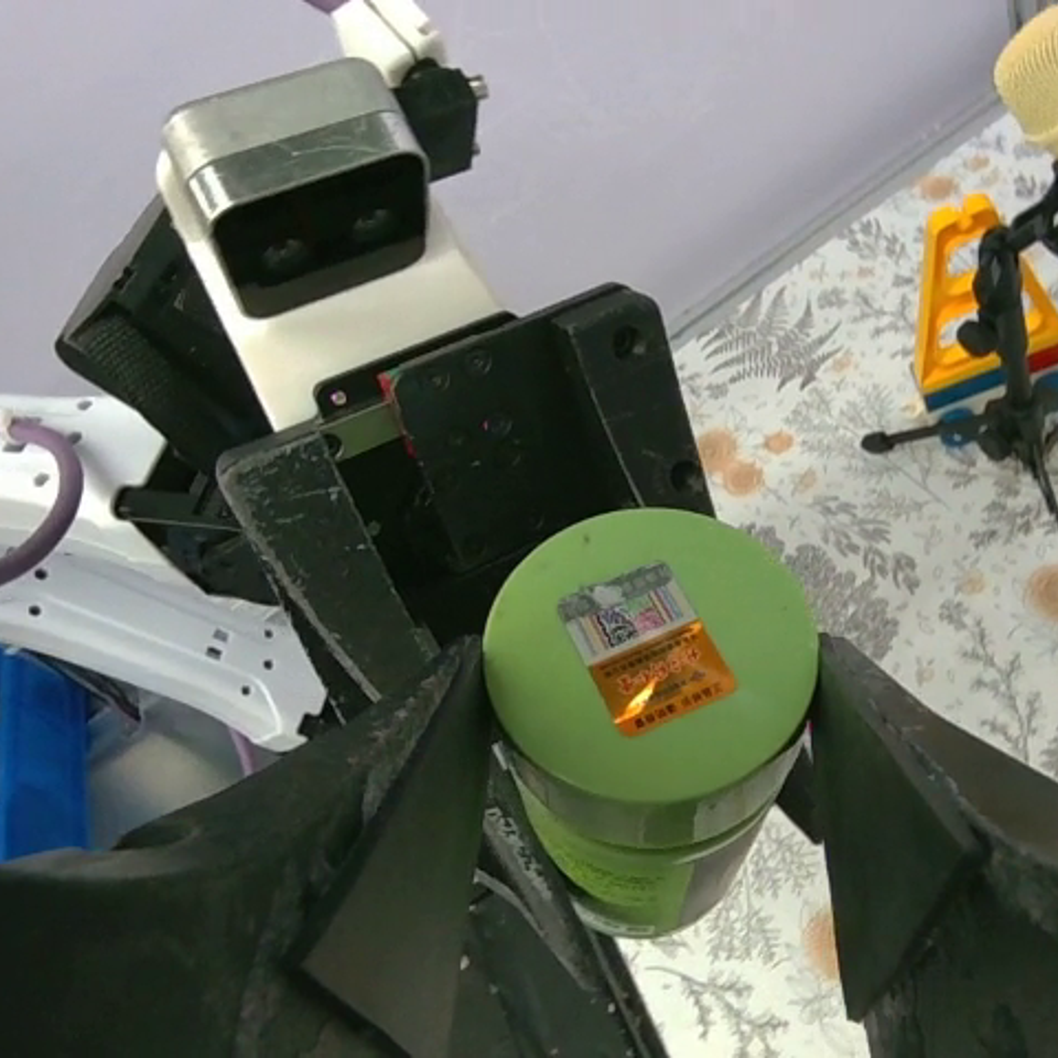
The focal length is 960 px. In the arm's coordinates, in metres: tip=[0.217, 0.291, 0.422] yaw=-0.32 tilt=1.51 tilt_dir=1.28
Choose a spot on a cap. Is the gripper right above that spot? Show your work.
Cap: at (649, 640)
Going straight down, the gripper lands at: (649, 656)
Offset right in the picture ≈ 0.004 m
Offset up in the picture ≈ -0.004 m
Picture right, in the arm's axes = (cos(yaw), sin(yaw)) = (cos(-0.32), sin(-0.32)) = (0.949, -0.315)
Picture up, in the arm's axes = (-sin(yaw), cos(yaw)) = (0.315, 0.949)
Move = offset right × picture right + offset up × picture up = 0.004 × (0.949, -0.315) + (-0.004) × (0.315, 0.949) = (0.003, -0.005) m
Goal = tip + move = (0.217, 0.291) + (0.003, -0.005) = (0.220, 0.286) m
Length of the move = √(0.003² + (-0.005)²) = 0.006 m
Lined up (within 0.02 m)? 0.006 < 0.02, so yes
